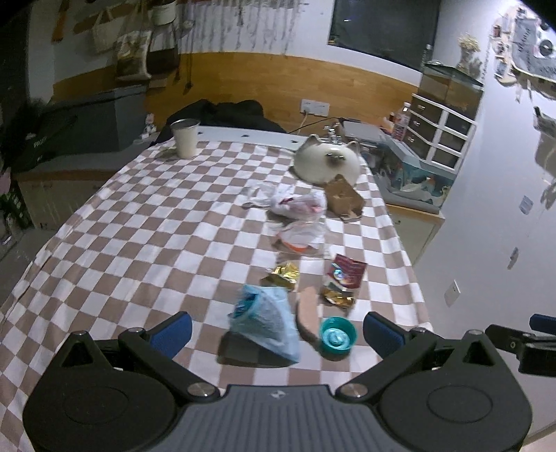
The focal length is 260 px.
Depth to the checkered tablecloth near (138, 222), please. Close to 0.460 m.
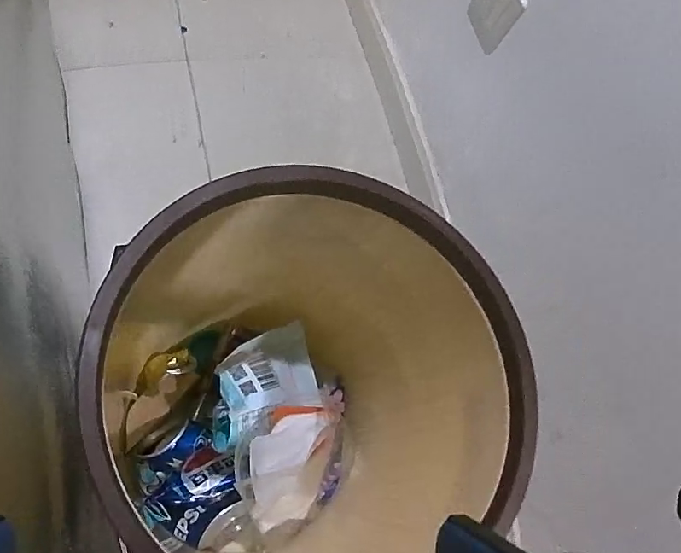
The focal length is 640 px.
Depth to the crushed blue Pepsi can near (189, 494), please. Close to 0.469 m.
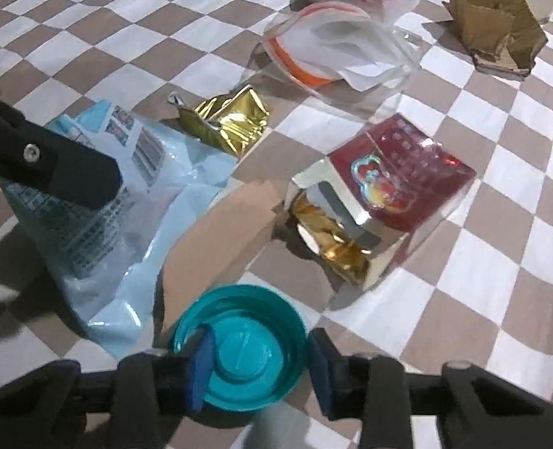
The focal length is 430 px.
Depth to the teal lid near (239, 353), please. Close to 0.142 m.
